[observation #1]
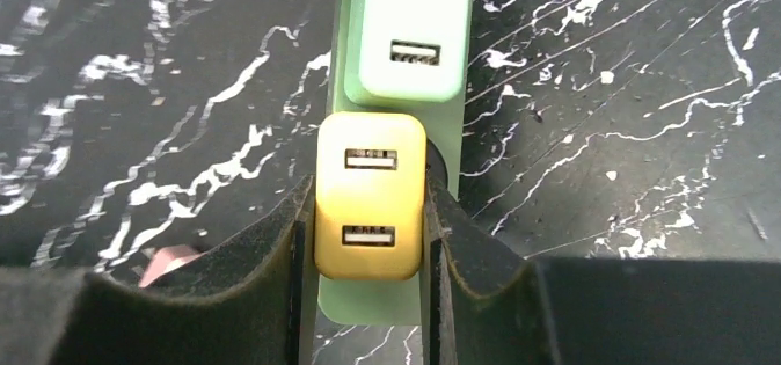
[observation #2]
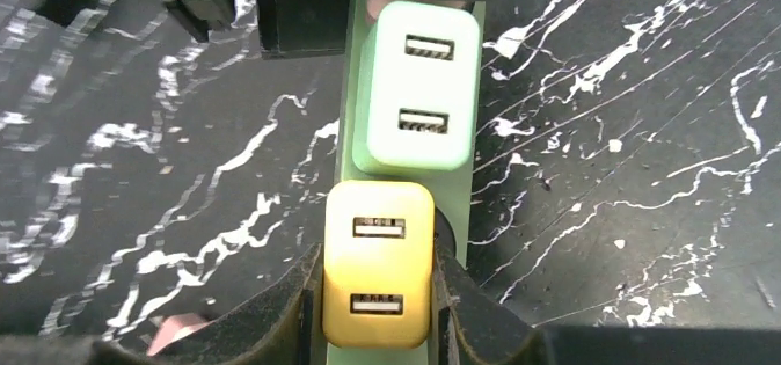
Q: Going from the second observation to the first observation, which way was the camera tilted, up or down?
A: down
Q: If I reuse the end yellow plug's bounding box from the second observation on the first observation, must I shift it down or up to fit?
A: up
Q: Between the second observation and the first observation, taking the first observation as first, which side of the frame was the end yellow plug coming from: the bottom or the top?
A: the top
